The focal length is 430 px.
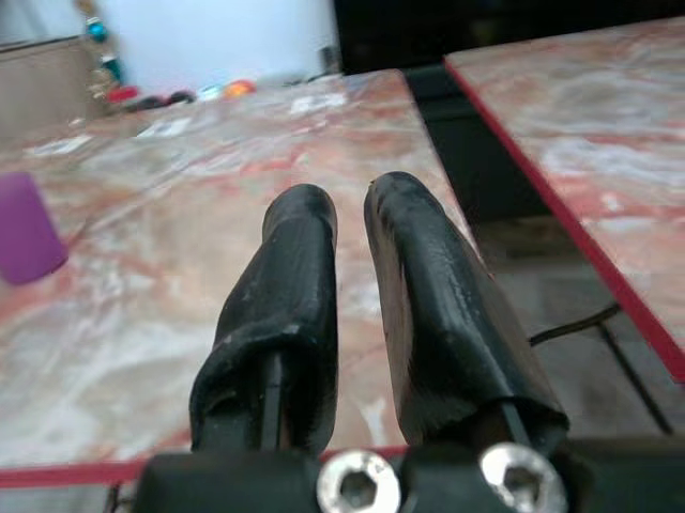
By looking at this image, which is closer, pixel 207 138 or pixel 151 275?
pixel 151 275

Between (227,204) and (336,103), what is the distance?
13.58 inches

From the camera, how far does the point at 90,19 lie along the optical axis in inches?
50.61

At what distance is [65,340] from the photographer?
284 mm

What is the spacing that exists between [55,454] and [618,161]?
43.8 centimetres

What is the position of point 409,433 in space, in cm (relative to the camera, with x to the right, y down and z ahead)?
(1.2, 3.3, 7.9)

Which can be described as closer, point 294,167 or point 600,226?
point 600,226

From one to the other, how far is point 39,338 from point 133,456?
0.141m

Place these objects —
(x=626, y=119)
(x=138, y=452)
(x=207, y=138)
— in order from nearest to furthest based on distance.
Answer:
(x=138, y=452) < (x=626, y=119) < (x=207, y=138)

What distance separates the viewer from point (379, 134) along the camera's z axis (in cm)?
53.6

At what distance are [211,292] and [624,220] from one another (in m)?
0.289

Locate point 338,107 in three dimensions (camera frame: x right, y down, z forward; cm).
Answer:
(-0.6, -22.3, 67.1)

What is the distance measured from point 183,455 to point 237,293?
0.088ft

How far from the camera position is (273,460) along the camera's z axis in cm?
6.1

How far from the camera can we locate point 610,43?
73.3cm

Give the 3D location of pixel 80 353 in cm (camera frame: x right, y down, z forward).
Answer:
(-16.4, 6.4, 27.1)

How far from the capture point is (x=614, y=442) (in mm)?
64

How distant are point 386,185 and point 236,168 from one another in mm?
446

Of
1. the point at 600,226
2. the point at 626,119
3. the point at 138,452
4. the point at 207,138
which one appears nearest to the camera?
the point at 138,452

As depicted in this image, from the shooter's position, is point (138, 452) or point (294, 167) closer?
point (138, 452)

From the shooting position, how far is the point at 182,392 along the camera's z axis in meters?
0.233

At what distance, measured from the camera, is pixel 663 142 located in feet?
1.250

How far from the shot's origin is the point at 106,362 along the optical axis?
0.852 ft
